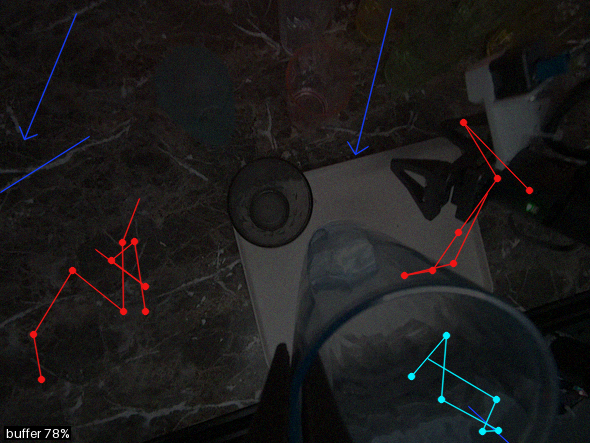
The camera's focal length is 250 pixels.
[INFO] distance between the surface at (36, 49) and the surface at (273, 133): 35.1 centimeters
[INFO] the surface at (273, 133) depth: 38.5 centimeters
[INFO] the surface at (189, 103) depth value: 26.2 centimeters
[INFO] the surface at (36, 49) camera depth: 34.6 centimeters
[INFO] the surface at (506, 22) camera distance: 38.2 centimeters
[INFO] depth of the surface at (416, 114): 41.1 centimeters
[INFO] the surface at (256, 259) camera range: 37.7 centimeters
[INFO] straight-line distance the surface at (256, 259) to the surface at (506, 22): 52.1 centimeters
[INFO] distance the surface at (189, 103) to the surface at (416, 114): 35.3 centimeters
